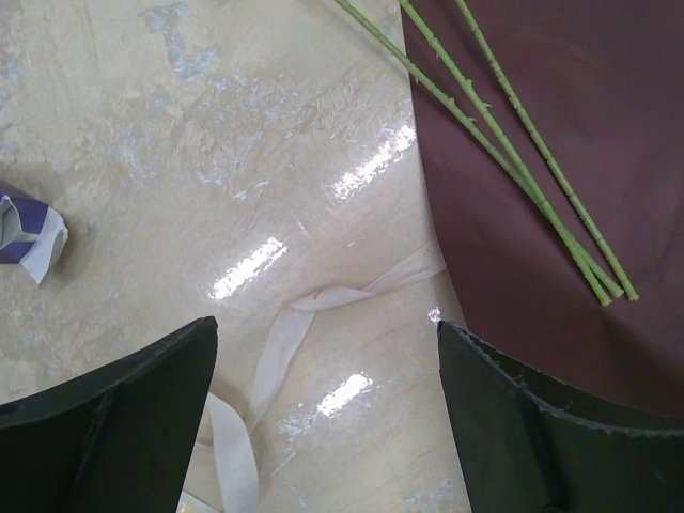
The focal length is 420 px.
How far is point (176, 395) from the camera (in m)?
0.11
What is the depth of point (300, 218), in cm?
29.3
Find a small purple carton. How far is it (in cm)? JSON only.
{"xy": [34, 234], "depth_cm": 27.9}
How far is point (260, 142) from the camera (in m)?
0.29
